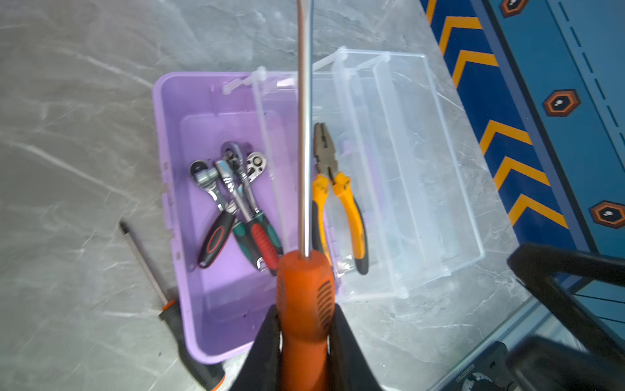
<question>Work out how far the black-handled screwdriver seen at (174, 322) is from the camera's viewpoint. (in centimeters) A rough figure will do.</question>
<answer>Maybe 23 cm.</answer>
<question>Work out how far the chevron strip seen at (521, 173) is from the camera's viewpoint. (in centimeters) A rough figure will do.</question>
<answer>Maybe 47 cm.</answer>
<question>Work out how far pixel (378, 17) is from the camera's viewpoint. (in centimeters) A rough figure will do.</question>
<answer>Maybe 44 cm.</answer>
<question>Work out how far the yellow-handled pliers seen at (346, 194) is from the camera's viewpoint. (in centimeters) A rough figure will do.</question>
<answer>Maybe 24 cm.</answer>
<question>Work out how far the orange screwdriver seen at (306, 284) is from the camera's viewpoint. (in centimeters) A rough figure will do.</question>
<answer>Maybe 8 cm.</answer>
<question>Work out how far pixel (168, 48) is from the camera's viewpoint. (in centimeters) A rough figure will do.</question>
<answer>Maybe 30 cm.</answer>
